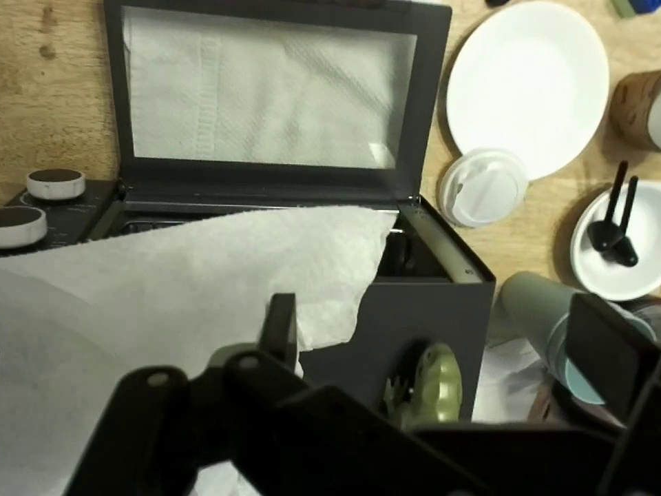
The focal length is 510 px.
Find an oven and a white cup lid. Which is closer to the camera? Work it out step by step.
Oven: pixel (425, 310), depth: about 34.5 cm
White cup lid: pixel (486, 189), depth: about 51.4 cm
Comparison: 34.5 < 51.4
Closer to the camera: oven
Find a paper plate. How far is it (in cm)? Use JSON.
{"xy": [529, 82], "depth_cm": 51.2}
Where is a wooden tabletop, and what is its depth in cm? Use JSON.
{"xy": [25, 104], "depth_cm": 45.0}
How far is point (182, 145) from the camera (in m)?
0.47
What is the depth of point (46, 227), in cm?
35.6
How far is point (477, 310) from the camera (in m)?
0.35
